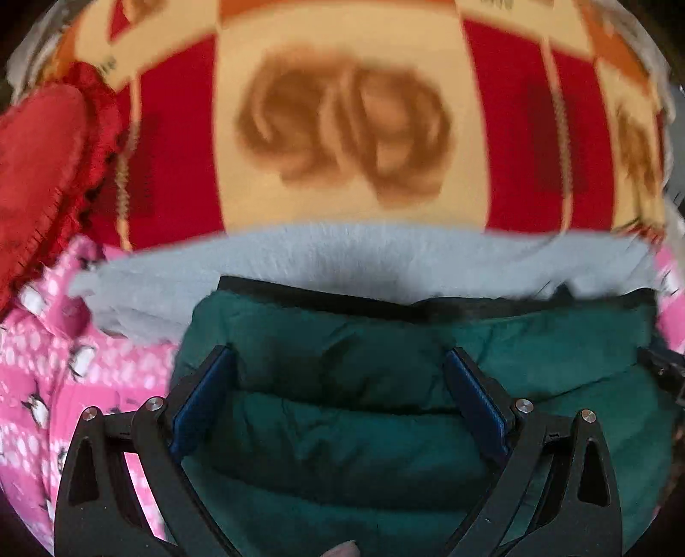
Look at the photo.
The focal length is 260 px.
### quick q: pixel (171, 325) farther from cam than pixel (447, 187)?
No

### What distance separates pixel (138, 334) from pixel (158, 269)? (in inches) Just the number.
3

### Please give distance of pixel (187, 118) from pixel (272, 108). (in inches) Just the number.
4

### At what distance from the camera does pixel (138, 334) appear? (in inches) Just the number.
7

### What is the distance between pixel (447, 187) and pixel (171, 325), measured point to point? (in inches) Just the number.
11

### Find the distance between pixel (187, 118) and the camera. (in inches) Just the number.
8

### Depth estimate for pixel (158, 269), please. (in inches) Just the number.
7

